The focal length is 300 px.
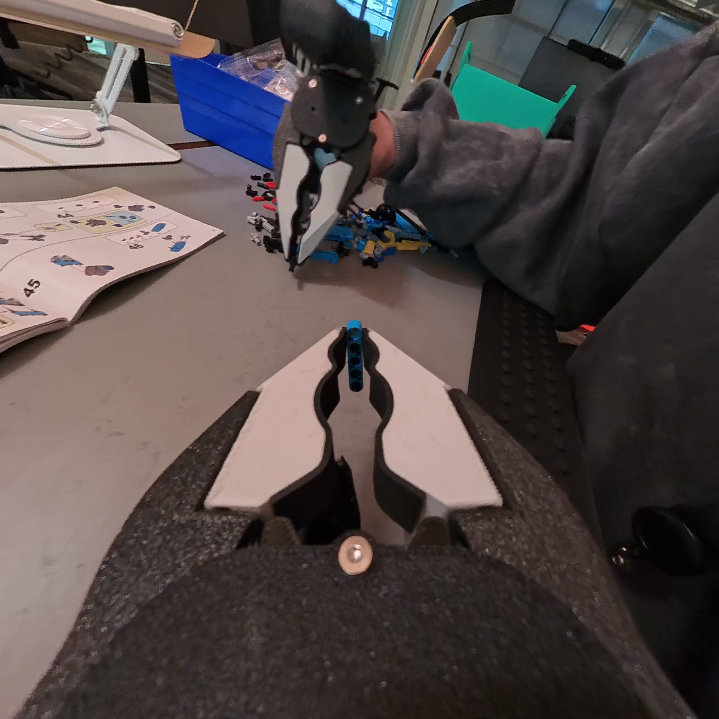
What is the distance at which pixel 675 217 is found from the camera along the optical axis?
263 mm

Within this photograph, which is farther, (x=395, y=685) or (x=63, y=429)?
(x=63, y=429)

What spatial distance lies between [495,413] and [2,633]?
0.927 ft

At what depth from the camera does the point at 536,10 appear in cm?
445.6

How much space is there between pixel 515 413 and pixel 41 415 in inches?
12.38

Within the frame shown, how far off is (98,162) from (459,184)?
418 mm

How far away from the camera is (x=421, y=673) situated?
40 millimetres

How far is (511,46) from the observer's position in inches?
186.41

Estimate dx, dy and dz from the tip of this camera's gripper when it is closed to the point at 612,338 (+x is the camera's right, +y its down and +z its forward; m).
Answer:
(0.232, -0.005, 0.125)

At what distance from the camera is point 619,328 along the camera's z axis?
0.893 feet

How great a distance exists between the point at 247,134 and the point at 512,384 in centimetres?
53.9

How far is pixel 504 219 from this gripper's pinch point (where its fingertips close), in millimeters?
324

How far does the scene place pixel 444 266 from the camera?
46.1 centimetres

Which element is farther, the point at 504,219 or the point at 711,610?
the point at 504,219

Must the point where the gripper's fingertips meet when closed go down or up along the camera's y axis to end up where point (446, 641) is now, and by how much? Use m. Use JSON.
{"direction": "down", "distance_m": 0.054}

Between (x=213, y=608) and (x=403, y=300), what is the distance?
338mm

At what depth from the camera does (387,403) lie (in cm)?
10.1

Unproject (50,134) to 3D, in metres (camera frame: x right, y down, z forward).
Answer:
(-0.356, -0.259, 0.347)

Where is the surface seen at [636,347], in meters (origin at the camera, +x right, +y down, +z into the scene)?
(0.230, -0.010, 0.250)

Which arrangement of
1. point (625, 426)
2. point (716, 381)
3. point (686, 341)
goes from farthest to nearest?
point (625, 426), point (686, 341), point (716, 381)

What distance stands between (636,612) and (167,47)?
0.646 m

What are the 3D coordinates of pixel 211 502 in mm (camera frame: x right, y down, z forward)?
(-31, 30, 64)

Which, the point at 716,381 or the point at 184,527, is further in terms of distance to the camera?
the point at 716,381

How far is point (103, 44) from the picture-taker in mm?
2930

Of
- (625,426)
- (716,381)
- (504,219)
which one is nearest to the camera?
(716,381)

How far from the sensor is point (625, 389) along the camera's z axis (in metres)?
0.248

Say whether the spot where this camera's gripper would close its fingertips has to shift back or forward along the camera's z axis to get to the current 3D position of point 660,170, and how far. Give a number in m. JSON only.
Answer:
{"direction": "forward", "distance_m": 0.102}
